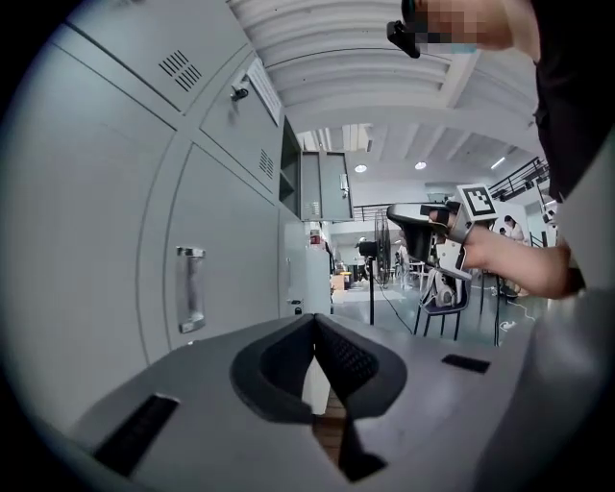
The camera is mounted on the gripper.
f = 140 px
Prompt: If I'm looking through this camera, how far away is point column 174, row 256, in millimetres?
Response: 140

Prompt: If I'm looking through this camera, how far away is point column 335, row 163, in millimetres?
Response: 709

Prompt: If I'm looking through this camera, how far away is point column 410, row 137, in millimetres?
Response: 3665

